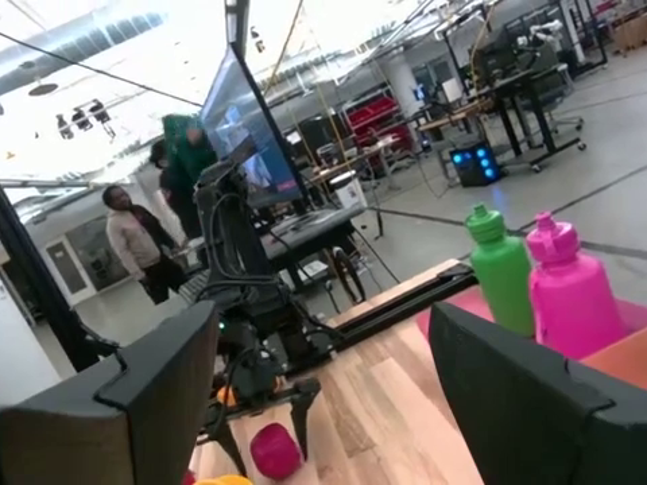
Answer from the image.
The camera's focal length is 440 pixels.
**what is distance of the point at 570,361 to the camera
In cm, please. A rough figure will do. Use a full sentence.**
The point at 570,361 has a depth from the camera of 8 centimetres.

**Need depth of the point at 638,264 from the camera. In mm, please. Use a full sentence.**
The estimated depth of the point at 638,264 from the camera is 2439 millimetres.

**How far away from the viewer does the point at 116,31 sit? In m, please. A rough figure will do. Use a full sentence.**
The point at 116,31 is at a depth of 3.54 metres.

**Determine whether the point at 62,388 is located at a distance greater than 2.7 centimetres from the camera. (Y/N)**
Y.

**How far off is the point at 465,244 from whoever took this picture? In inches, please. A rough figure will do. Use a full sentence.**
The z-distance from the camera to the point at 465,244 is 145 inches.

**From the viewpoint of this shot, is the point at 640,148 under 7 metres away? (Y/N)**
Y.

